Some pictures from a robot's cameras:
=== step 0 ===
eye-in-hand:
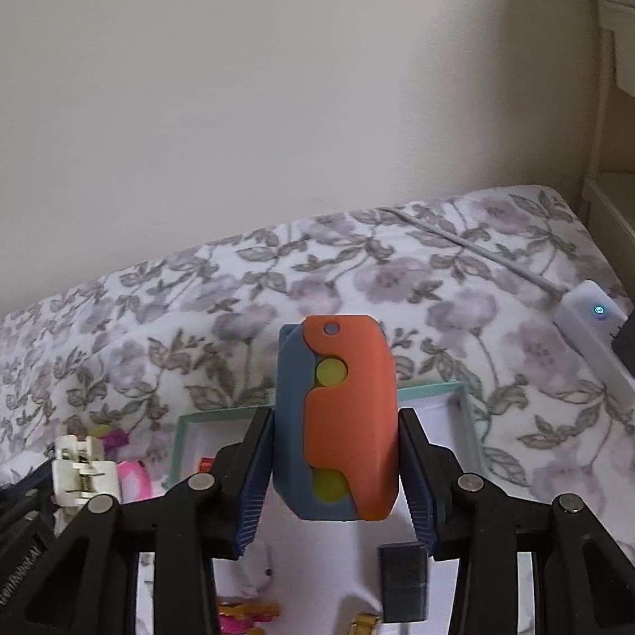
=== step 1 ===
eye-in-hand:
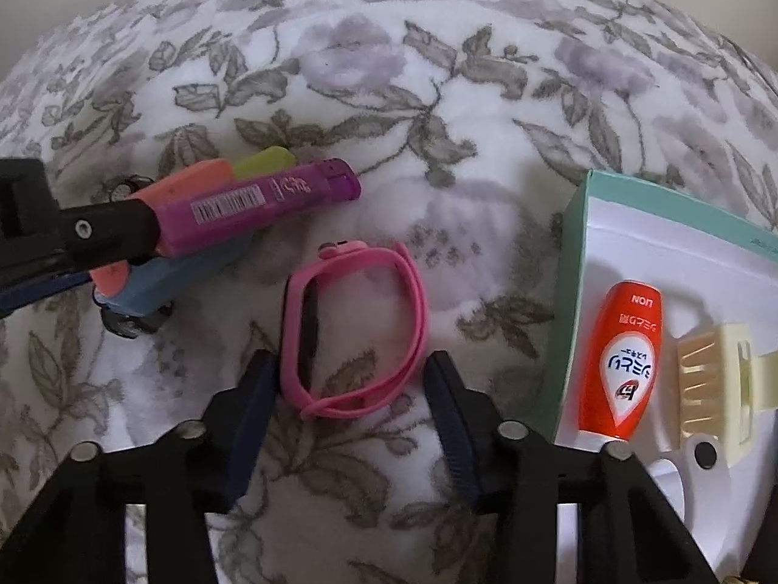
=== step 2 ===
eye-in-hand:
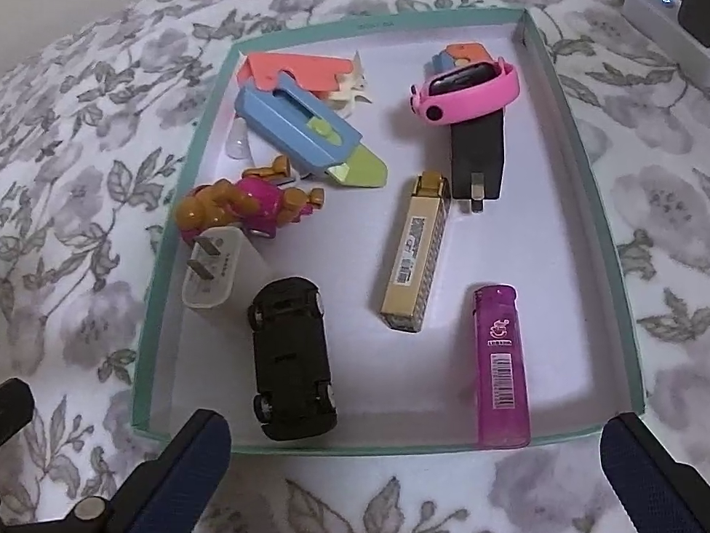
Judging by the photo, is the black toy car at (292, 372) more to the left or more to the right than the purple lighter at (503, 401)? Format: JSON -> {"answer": "left"}
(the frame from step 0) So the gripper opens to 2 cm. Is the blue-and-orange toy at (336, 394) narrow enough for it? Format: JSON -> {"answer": false}
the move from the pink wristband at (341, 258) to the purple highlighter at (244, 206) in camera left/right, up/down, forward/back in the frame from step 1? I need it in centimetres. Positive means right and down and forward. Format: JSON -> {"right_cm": -3.5, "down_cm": -1.8, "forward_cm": -0.6}
